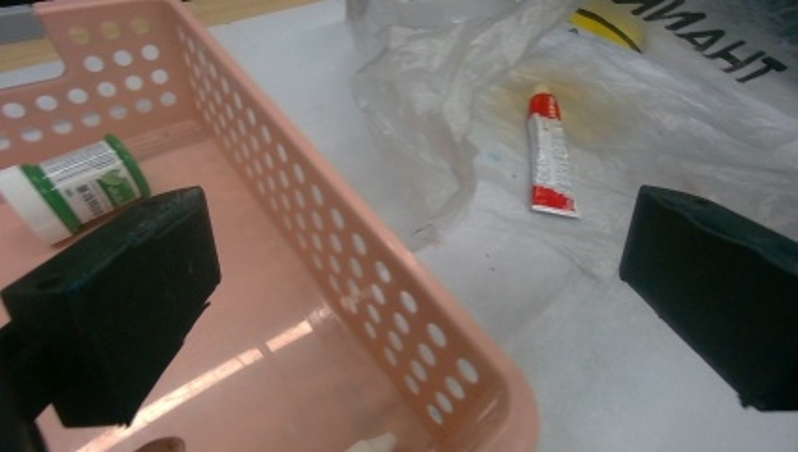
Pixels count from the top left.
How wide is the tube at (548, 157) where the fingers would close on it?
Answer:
Looks like 2.9 centimeters.
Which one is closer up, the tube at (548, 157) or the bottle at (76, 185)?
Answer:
The bottle, I think.
